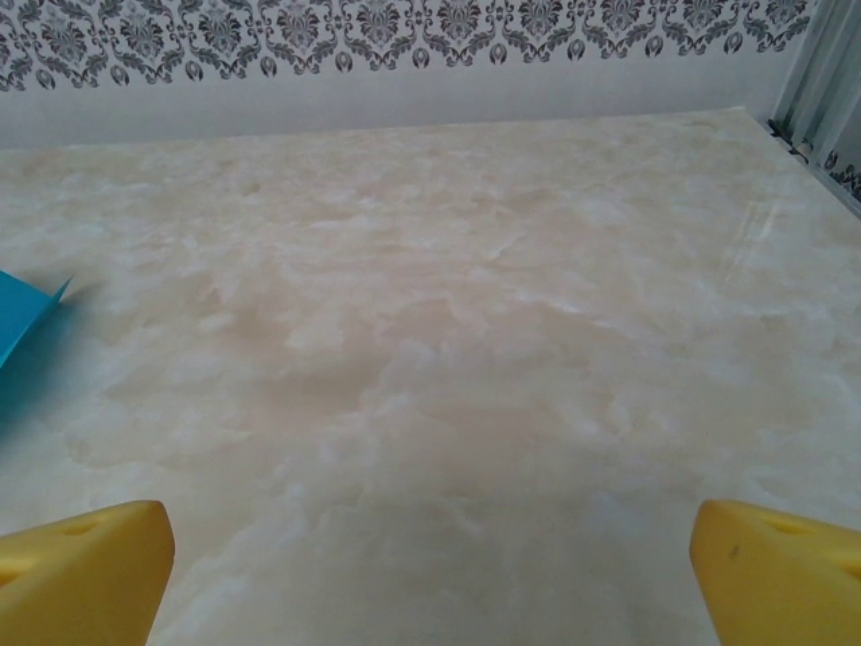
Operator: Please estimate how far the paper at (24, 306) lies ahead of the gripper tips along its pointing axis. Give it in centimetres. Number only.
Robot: 17.0
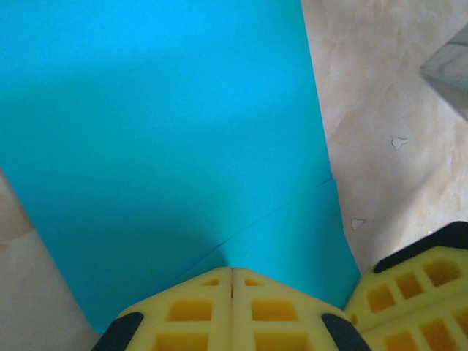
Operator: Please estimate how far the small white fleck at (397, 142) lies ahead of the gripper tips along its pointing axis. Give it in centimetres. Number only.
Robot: 7.6
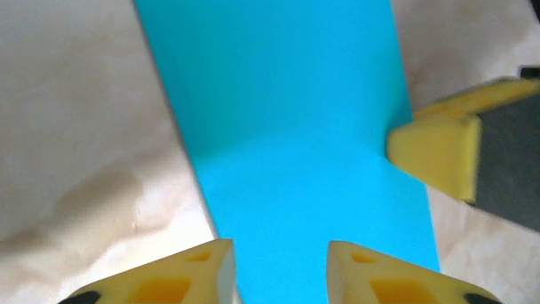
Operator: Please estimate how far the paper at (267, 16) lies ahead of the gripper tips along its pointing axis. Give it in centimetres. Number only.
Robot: 6.5
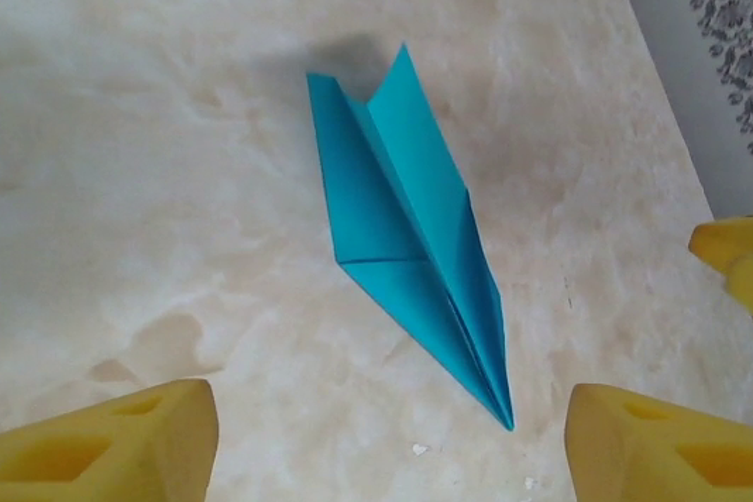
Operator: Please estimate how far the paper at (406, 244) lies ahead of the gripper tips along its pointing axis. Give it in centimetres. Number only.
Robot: 18.2
